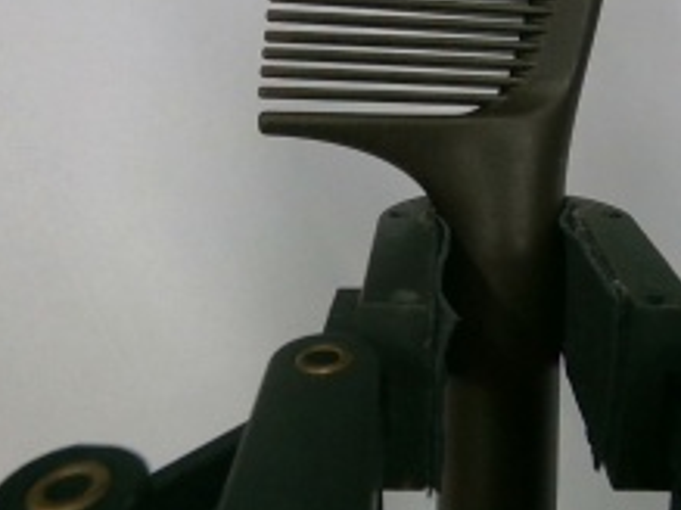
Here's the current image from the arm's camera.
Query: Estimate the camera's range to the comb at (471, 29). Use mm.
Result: approximately 91 mm
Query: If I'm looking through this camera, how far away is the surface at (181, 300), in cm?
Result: approximately 18.8 cm
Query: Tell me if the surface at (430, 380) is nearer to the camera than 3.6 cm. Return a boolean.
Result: false
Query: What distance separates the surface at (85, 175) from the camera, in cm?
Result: approximately 20.1 cm
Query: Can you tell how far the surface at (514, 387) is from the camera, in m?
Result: approximately 0.092 m
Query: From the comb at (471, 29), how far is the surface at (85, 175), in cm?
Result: approximately 14.1 cm
